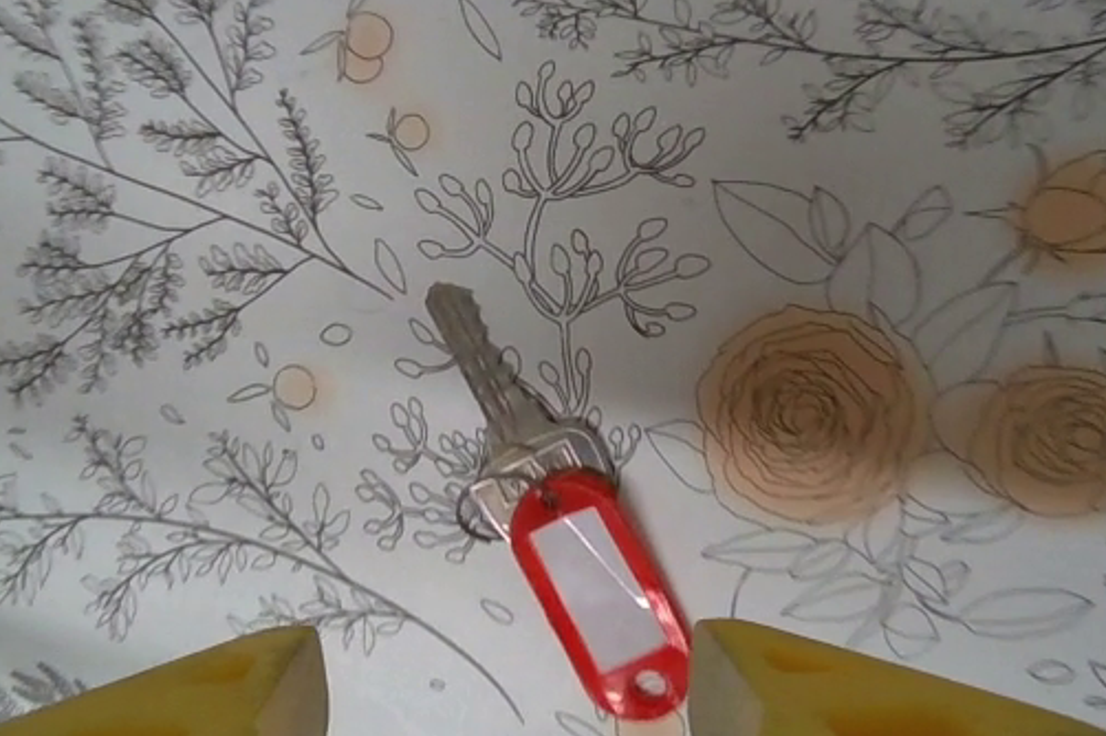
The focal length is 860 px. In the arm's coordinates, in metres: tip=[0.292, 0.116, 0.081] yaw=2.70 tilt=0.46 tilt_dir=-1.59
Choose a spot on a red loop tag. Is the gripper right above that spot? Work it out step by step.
Red loop tag: at (587, 565)
Spot straight below the gripper: (575, 522)
Error right in the picture ≈ 0.002 m
Error up in the picture ≈ -0.008 m
Picture right, in the arm's axes = (cos(yaw), sin(yaw)) = (cos(2.70), sin(2.70)) = (-0.904, 0.427)
Picture up, in the arm's axes = (-sin(yaw), cos(yaw)) = (-0.427, -0.904)
Move = error right × picture right + error up × picture up = 0.002 × (-0.904, 0.427) + (-0.008) × (-0.427, -0.904) = (0.002, 0.008) m
Target = tip + move = (0.292, 0.116) + (0.002, 0.008) = (0.294, 0.124) m
Distance to move = √(0.002² + 0.008²) = 0.008 m
Lined up (within 0.02 m)? 0.008 < 0.02, so yes
